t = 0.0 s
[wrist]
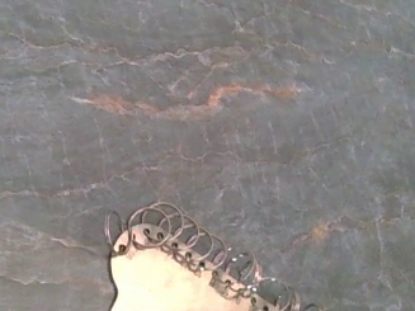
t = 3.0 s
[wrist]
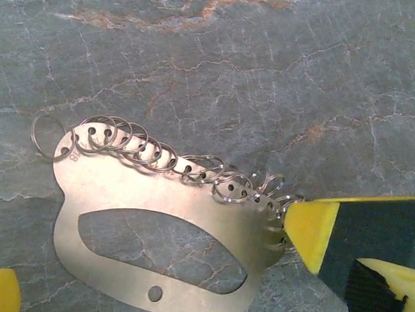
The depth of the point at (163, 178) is 18.9 cm.
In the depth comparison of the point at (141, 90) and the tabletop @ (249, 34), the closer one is the point at (141, 90).
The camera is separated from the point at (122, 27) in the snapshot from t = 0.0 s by 30.3 cm.
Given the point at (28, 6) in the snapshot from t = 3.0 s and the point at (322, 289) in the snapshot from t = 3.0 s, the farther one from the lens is the point at (322, 289) in the snapshot from t = 3.0 s.
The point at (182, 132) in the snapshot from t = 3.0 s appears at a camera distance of 19.9 cm.
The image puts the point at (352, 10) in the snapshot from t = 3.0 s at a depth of 29.3 cm.
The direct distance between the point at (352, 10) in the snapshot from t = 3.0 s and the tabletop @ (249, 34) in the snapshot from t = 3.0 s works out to 11.6 cm.
